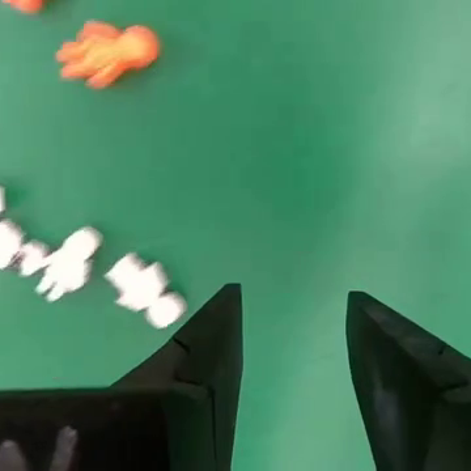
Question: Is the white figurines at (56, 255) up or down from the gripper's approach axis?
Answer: down

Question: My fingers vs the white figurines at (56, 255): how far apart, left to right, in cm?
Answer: 10.2 cm left

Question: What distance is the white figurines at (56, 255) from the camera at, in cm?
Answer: about 19.6 cm

